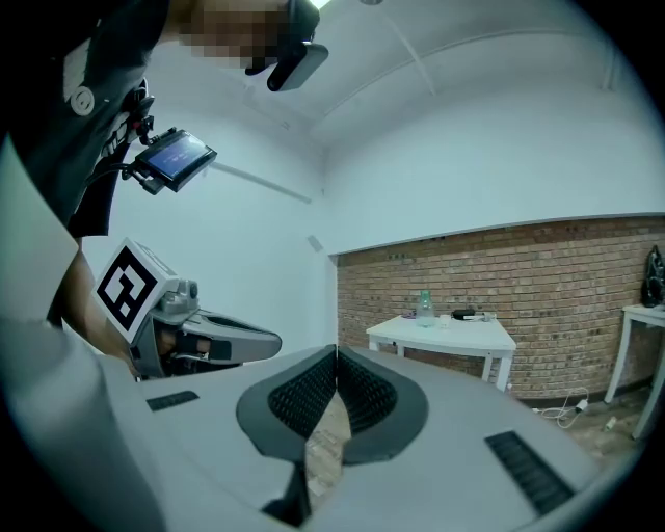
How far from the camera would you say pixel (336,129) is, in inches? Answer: 68.6 in
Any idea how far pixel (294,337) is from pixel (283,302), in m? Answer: 0.425 m
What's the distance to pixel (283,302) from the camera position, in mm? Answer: 1583 mm
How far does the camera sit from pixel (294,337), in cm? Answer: 164.7 cm
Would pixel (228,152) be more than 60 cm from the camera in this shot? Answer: yes
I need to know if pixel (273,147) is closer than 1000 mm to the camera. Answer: no
